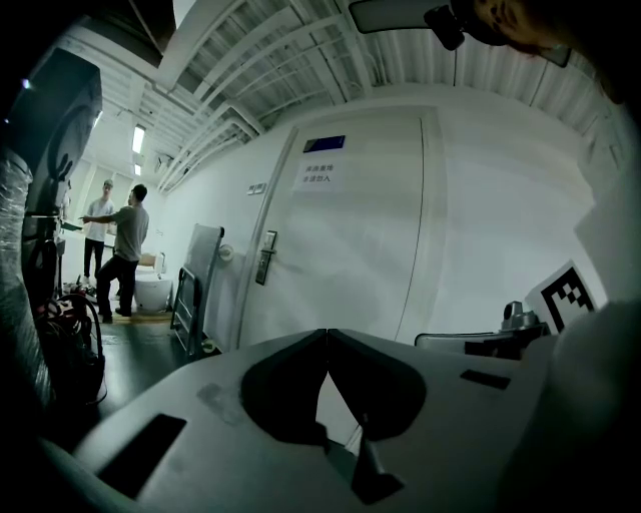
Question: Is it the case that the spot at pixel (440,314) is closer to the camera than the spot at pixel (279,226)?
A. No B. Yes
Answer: B

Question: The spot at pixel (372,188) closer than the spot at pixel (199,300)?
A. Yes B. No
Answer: A

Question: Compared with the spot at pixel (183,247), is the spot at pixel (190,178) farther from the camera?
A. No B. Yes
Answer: B

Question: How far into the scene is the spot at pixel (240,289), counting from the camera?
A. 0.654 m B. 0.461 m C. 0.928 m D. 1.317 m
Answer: C

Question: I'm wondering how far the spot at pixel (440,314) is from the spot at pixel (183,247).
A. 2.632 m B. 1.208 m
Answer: A

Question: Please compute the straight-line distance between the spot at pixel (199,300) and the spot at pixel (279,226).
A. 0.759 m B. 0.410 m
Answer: A

